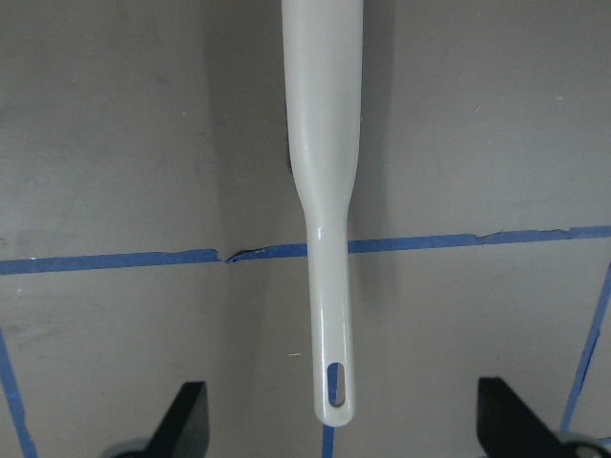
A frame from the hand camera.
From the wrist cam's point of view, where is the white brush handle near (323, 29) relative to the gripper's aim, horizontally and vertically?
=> 0.2 in to the left, then 6.0 in up
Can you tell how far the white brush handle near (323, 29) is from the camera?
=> ~8.6 in
